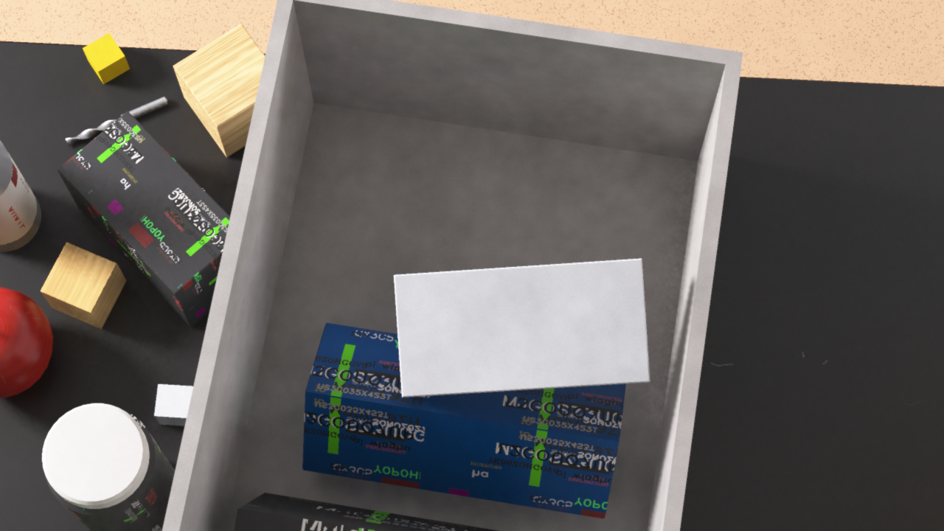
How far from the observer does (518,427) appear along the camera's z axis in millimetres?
1244

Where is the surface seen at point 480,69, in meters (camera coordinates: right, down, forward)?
(0.006, -0.131, 1.316)

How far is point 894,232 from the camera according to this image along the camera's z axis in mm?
1389

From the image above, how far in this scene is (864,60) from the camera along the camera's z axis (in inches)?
96.38

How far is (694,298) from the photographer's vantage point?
119.6 centimetres

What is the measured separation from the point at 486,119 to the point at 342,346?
0.214 meters

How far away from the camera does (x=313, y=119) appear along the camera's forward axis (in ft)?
4.643

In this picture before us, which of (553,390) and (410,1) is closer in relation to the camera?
(553,390)

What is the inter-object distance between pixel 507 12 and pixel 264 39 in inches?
12.08

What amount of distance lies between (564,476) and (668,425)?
7.5cm

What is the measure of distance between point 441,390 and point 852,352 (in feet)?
1.056

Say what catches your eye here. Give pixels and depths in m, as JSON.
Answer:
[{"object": "cube", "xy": [223, 86], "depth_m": 1.365}]

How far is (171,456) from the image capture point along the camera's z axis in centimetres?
134.0

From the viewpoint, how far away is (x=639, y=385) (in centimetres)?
135.1

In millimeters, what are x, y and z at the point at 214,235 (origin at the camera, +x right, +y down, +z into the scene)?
(-171, -20, 1307)

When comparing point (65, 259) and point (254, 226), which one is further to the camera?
point (65, 259)

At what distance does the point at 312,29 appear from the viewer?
4.264ft

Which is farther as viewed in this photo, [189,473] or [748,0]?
[748,0]
